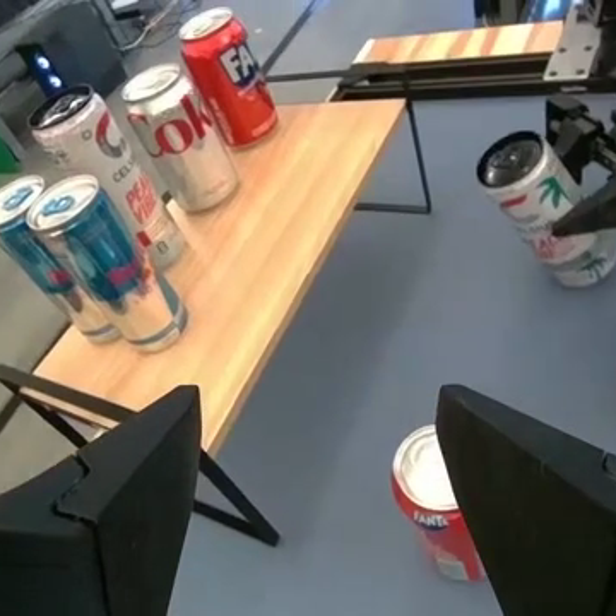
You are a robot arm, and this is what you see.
Question: To bring the blue can at <74, 219> toward the red can at <218, 57>, should the gripper drag it rightward in the image?
Answer: Yes.

Question: If tape were laid horizontally from the left edge of the picture, which would it reach using less tape, the blue can at <74, 219> or the red can at <218, 57>?
Answer: The blue can.

